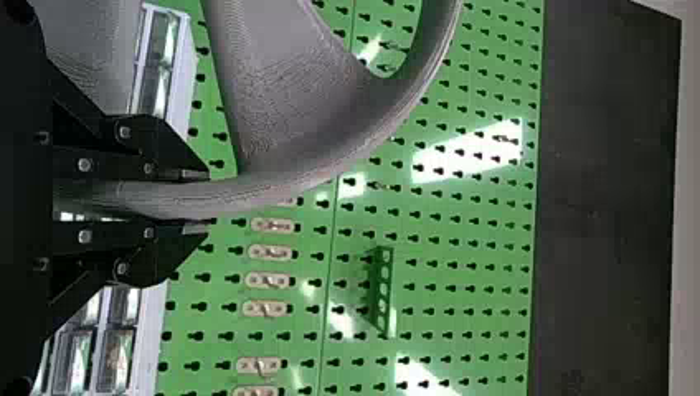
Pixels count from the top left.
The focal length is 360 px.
<question>So which is further, pixel <649, 167> or pixel <207, 263>? Answer in a sentence.</question>
<answer>Pixel <649, 167> is further away.</answer>
<question>So which is further, pixel <535, 142> or pixel <215, 172>? Answer in a sentence.</question>
<answer>Pixel <535, 142> is further away.</answer>
<question>Distance between pixel <215, 172> and pixel <207, 263> please
(Unit: cm) Answer in a sentence.</question>
<answer>It's about 16.0 cm.</answer>
<question>How far is pixel <535, 142> located from pixel <605, 18> in cm? Tell me briefly.</question>
<answer>Roughly 52.8 cm.</answer>
<question>What is the distance between the camera and pixel <570, 51> in cm? Answer in a sentence.</question>
<answer>The depth is 99.2 cm.</answer>
